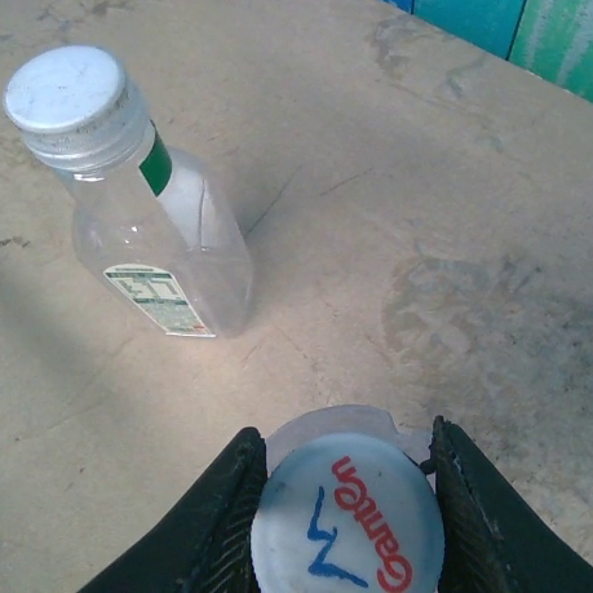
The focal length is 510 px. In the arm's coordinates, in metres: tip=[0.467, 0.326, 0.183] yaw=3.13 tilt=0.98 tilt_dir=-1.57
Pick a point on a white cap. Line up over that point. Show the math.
White cap: at (346, 522)
Spot straight below the gripper: (351, 452)
Gap right in the image ≈ -0.001 m
Gap up in the image ≈ -0.013 m
Image right, in the arm's axes = (cos(yaw), sin(yaw)) = (cos(3.13), sin(3.13)) = (-1.000, 0.012)
Image up, in the arm's axes = (-sin(yaw), cos(yaw)) = (-0.012, -1.000)
Move = gap right · image right + gap up · image up = -0.001 · (-1.000, 0.012) + (-0.013) · (-0.012, -1.000) = (0.001, 0.013) m
Goal = tip + move = (0.467, 0.326) + (0.001, 0.013) = (0.468, 0.339) m
Length of the move = √(0.001² + 0.013²) = 0.013 m
Lined up to begin with (within 0.02 m)? 0.013 < 0.02, so yes
